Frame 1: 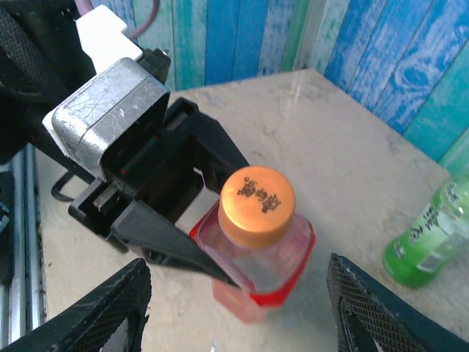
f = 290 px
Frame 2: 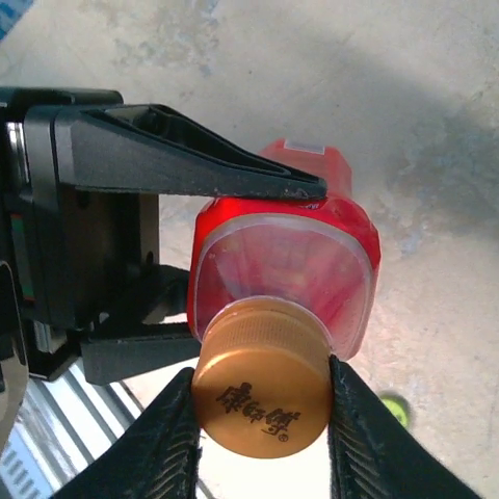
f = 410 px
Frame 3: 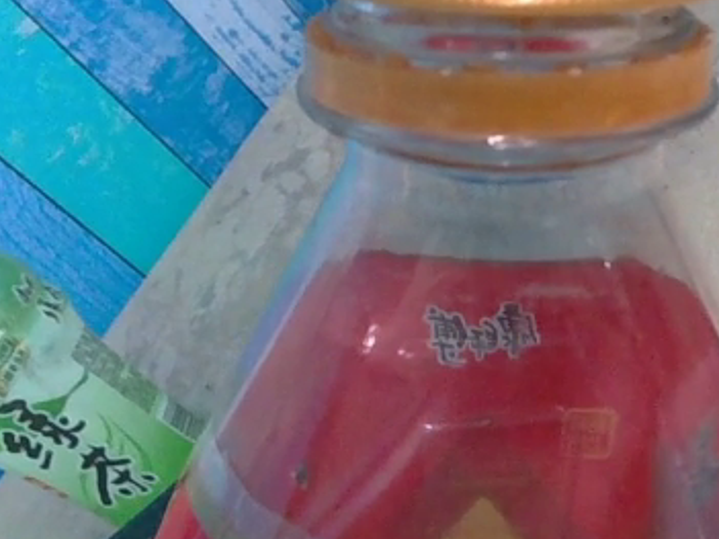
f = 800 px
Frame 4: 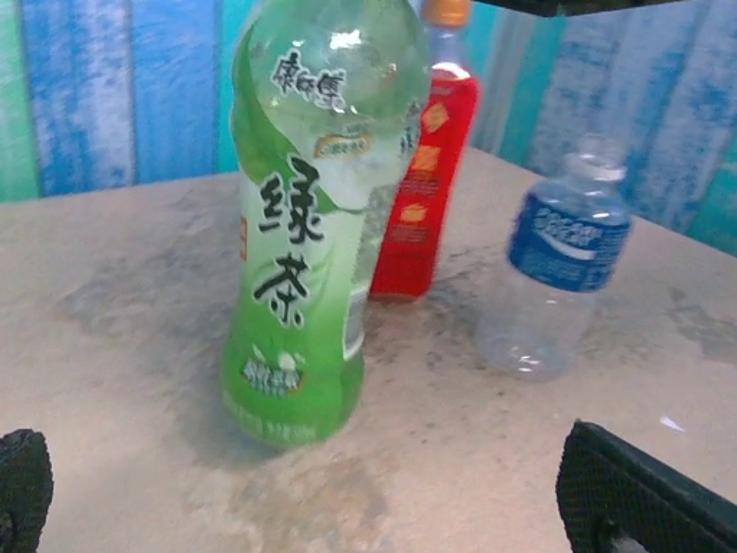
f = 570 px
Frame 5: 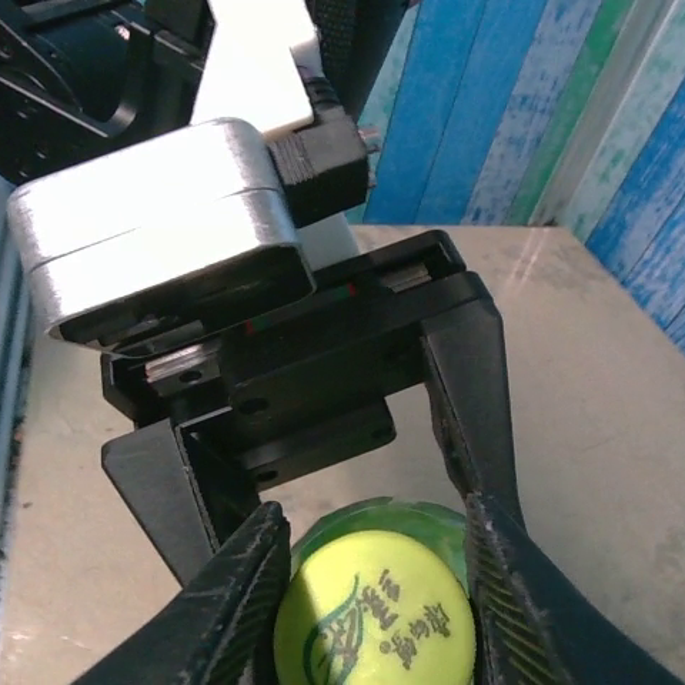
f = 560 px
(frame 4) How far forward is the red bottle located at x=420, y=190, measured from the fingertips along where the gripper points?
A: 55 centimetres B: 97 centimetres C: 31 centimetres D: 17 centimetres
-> C
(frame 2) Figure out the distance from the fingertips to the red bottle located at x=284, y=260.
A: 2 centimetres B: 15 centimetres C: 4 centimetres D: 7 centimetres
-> C
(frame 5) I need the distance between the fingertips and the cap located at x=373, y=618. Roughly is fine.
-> 2 centimetres.
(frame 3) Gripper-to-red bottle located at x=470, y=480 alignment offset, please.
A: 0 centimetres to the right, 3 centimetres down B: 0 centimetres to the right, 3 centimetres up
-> B
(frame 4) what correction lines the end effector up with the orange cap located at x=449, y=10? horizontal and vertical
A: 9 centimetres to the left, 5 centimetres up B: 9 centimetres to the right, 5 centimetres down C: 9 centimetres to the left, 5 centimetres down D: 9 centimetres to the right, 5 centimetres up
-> D
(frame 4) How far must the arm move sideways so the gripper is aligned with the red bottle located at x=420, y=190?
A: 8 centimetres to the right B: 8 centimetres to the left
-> A
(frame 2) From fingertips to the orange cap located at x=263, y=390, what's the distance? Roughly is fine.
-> 1 centimetre.
